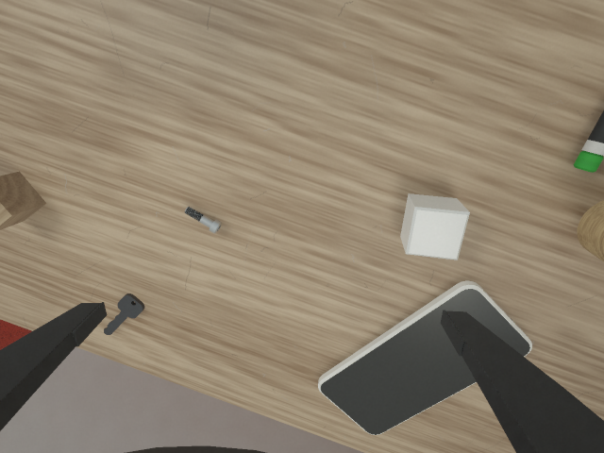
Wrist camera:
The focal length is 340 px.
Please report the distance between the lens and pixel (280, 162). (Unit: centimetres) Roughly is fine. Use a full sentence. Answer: From the lens, pixel (280, 162) is about 22 centimetres away.
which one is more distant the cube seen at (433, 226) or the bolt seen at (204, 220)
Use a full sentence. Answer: In this photo, of the cube seen at (433, 226) and the bolt seen at (204, 220), the more distant one is the bolt.
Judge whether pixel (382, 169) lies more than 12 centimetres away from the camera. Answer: Yep
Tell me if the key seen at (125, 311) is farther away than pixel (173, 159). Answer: Yep
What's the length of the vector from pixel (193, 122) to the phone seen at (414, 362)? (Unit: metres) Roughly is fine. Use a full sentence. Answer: The Euclidean distance from pixel (193, 122) to the phone seen at (414, 362) measures 0.22 metres.
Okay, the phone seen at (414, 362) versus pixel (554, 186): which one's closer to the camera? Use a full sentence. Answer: Of the phone seen at (414, 362) and pixel (554, 186), nearest the camera position is pixel (554, 186).
